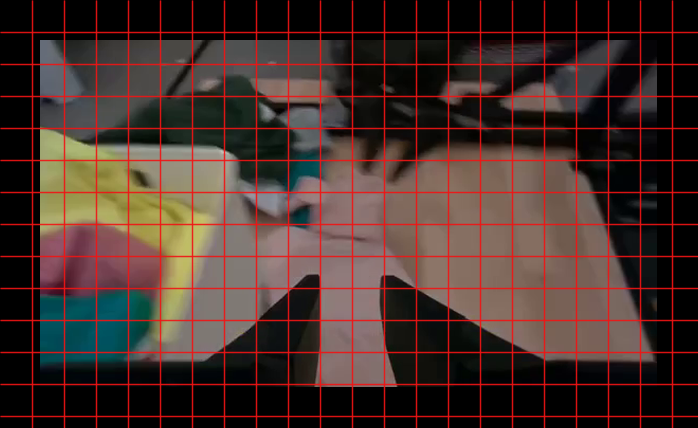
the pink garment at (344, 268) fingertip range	35.7 centimeters
